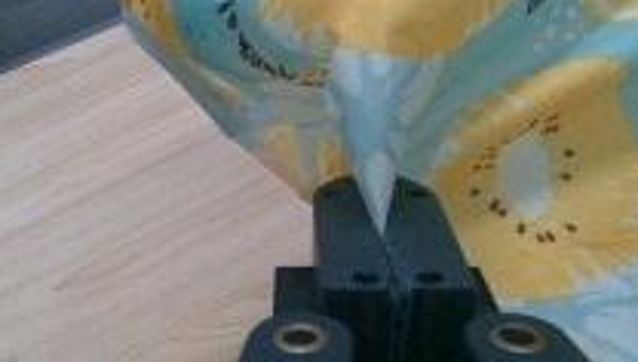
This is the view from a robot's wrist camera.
Which is nearer to us in this shot, the spot at column 480, row 240 or the spot at column 203, row 213? -> The spot at column 480, row 240, it seems.
In this picture, how far from the camera is the spot at column 231, row 81? No need to be exact. -> Approximately 15cm.
Looking at this photo, would you say the spot at column 265, row 26 is nearer to the camera than the spot at column 99, row 176? Reply YES or NO. -> YES
Ranking the spot at column 522, row 332 and the spot at column 280, row 151 by distance from the camera, which comes out farther? -> Probably the spot at column 280, row 151.
